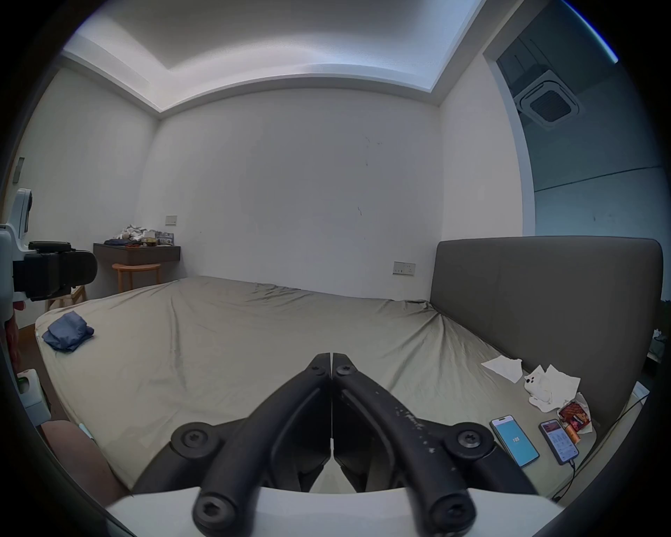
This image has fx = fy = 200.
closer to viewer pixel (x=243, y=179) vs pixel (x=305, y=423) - pixel (x=305, y=423)
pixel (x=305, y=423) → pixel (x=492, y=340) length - 98.4cm
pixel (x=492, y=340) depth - 67.7cm
